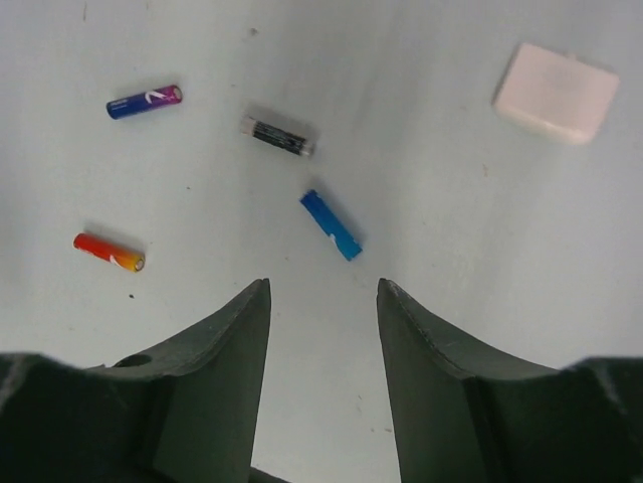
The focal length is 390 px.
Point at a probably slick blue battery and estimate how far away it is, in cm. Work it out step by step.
Pixel: (313, 203)
Edge pixels: (305, 193), (356, 256)
Size in pixels = sqrt((356 - 305)^2 + (256 - 193)^2) = 81 px
Real size ≈ 4.3 cm
Depth = focal length * real size / size in pixels = 390 * 4.3 / 81 = 20.7 cm
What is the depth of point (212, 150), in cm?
22.3
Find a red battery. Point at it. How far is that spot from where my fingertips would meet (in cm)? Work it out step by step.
Where the fingertips would meet: pixel (322, 288), depth ≈ 14.9 cm
Red battery: pixel (133, 261), depth ≈ 23.1 cm
Forward = object depth - fingertip depth = 23.1 - 14.9 = 8.2 cm
Right of the fingertips ≈ -11.3 cm
Down from the fingertips ≈ -0.7 cm
Straight-line distance = sqrt(forward^2 + right^2 + down^2) = sqrt(8.2^2 + (-11.3)^2 + (-0.7)^2) = 14.0 cm
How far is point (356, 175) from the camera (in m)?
0.21
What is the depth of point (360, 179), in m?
0.21
